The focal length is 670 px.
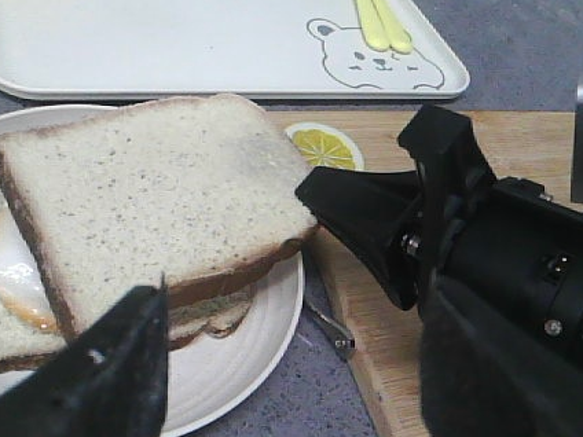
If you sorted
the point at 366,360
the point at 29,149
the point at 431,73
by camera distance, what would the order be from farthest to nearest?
the point at 431,73 → the point at 366,360 → the point at 29,149

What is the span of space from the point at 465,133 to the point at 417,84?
32.7 cm

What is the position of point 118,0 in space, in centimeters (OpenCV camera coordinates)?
(-13.0, -16.4, 49.7)

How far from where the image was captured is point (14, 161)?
30.3 centimetres

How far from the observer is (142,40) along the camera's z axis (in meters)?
0.47

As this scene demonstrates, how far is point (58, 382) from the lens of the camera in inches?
3.27

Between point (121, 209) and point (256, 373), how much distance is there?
0.10m

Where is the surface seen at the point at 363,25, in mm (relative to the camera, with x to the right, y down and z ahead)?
(62, -167, 573)

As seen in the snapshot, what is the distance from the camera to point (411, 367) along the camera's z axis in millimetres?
345

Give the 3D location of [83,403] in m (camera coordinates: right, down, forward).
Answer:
(-0.024, 0.021, 0.081)

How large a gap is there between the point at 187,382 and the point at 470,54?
17.09 inches

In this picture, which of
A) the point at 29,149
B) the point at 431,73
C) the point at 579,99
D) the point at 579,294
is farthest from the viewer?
the point at 431,73

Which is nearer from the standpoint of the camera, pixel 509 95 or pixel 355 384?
pixel 355 384

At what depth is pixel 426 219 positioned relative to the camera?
25.6 centimetres

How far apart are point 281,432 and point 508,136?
0.984 feet

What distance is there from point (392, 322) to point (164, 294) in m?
0.26

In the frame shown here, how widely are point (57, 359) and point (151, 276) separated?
0.20 m

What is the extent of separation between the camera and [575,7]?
76.3 cm

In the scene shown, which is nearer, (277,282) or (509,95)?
(277,282)

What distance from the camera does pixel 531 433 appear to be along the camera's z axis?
0.08m

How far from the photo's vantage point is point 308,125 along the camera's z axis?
0.44 m

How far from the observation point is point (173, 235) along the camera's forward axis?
30.4 centimetres

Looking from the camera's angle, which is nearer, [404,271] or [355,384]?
[404,271]
